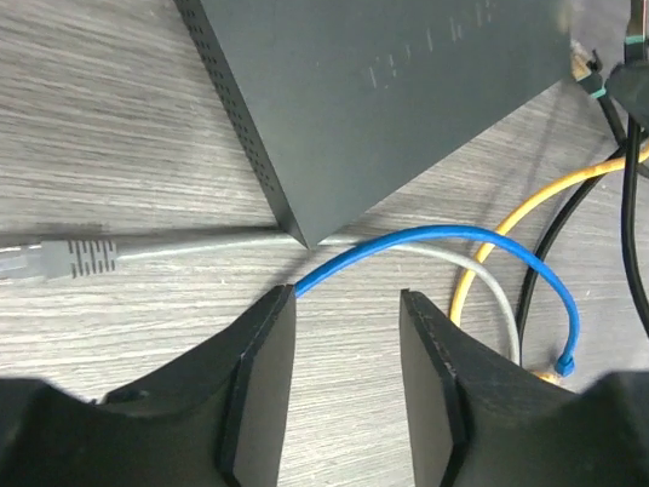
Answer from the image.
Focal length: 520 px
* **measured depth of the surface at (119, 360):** 207 millimetres.
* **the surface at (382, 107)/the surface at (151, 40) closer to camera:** The surface at (151, 40).
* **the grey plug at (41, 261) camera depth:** 178 millimetres.
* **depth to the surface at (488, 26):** 206 millimetres.
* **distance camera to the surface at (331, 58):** 175 millimetres.
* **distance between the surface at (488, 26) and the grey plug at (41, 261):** 187 millimetres.
